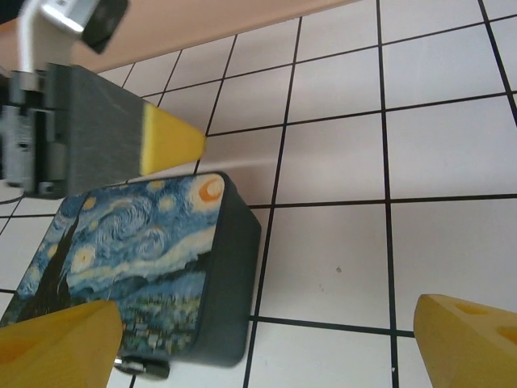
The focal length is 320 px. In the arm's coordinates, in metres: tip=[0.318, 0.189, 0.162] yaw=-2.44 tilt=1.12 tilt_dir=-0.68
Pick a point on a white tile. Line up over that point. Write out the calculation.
White tile: pixel (430, 69)
Going straight down, the gripper lands at: (347, 374)
Gap right in the picture ≈ 0.125 m
Gap up in the picture ≈ 0.257 m
Picture right, in the arm's axes = (cos(yaw), sin(yaw)) = (cos(-2.44), sin(-2.44)) = (-0.764, -0.645)
Picture up, in the arm's axes = (-sin(yaw), cos(yaw)) = (0.645, -0.764)
Move = gap right * picture right + gap up * picture up = 0.125 * (-0.764, -0.645) + 0.257 * (0.645, -0.764) = (0.070, -0.277) m
New position = tip + move = (0.318, 0.189) + (0.070, -0.277) = (0.388, -0.088) m
Length of the move = sqrt(0.070^2 + (-0.277)^2) = 0.286 m
Lined up before the move (within 0.02 m)? 0.286 >= 0.02, so no
